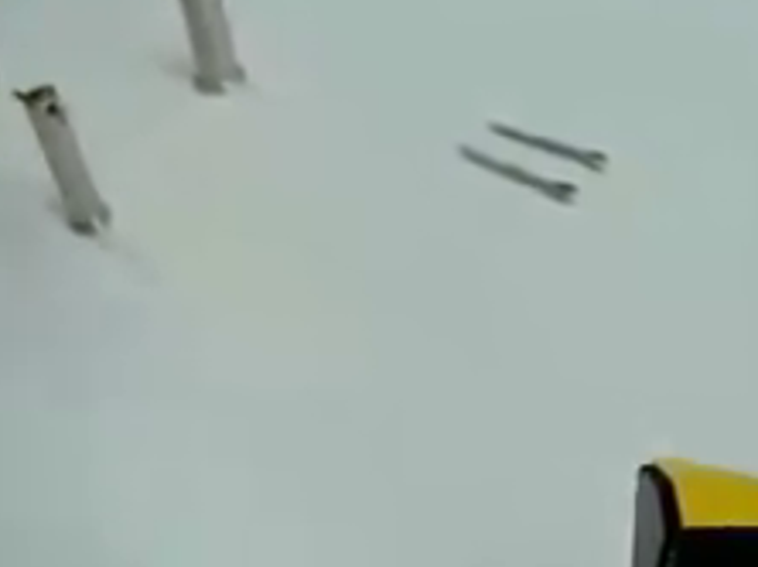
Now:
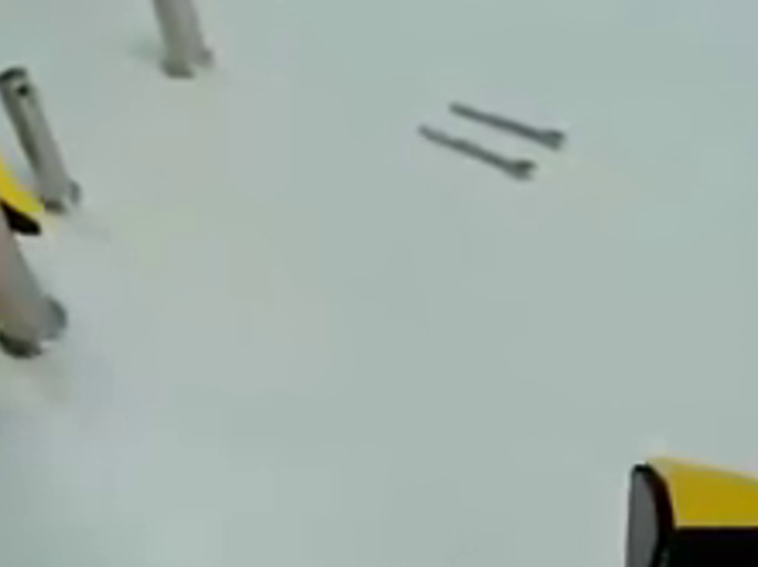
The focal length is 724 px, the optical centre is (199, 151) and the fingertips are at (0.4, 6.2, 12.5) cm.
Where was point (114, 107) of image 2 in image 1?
[145, 125]
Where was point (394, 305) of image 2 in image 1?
[432, 330]
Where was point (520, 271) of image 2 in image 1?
[559, 295]
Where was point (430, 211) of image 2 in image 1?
[468, 233]
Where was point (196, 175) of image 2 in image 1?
[229, 195]
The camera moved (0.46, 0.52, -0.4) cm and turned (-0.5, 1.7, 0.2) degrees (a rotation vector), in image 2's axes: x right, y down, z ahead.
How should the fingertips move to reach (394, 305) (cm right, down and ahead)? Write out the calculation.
Same point in image 1: (432, 330)
Lens distortion: too large to triangulate
Depth by eye ≈ 22.2 cm
Right of the camera ≈ 6.2 cm
Down from the camera ≈ 4.9 cm
From the fingertips = (right, down, depth) - fingertips = (6.2, 4.9, 22.2) - (0.4, 6.2, 12.5) = (5.8, -1.3, 9.7) cm
Between the fingers? no
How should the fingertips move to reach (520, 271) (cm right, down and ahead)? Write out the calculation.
Same point in image 1: (559, 295)
Lens distortion: too large to triangulate
Depth by eye ≈ 22.0 cm
Right of the camera ≈ 10.6 cm
Down from the camera ≈ 4.0 cm
From the fingertips = (right, down, depth) - fingertips = (10.6, 4.0, 22.0) - (0.4, 6.2, 12.5) = (10.2, -2.2, 9.5) cm
Between the fingers? no
